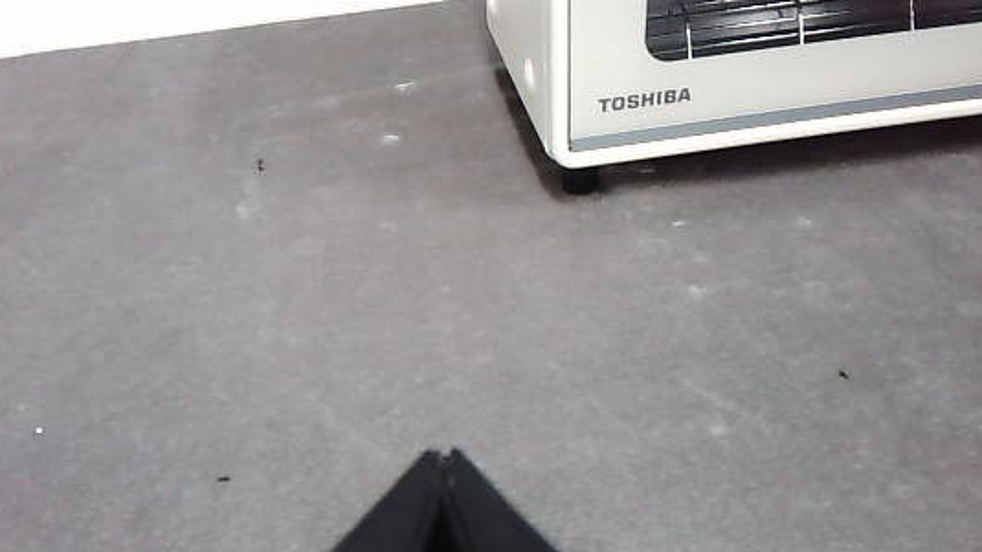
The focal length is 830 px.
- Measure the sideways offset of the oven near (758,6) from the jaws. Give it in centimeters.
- right by 13.2 centimeters
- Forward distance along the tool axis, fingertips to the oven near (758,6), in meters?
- around 0.269 meters
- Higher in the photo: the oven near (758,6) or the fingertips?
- the oven near (758,6)
